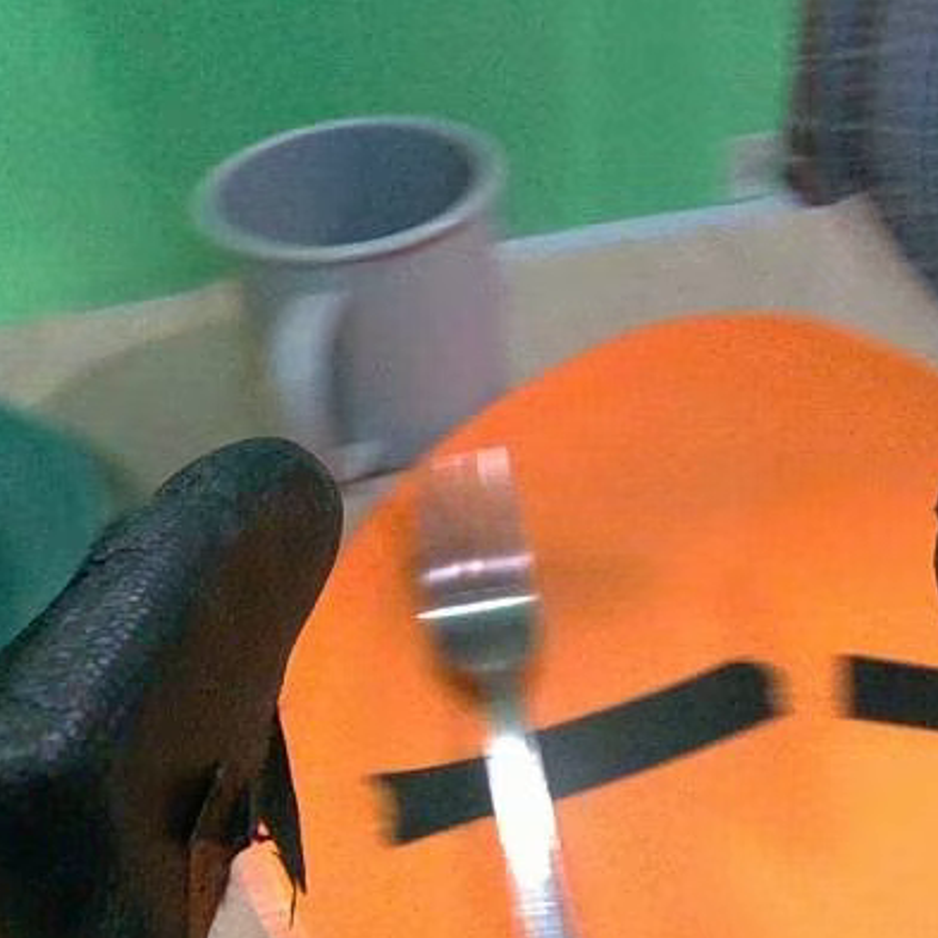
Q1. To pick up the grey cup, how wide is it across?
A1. 6.8 cm

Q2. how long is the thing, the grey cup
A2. 10.3 cm

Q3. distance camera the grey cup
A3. 30.2 cm

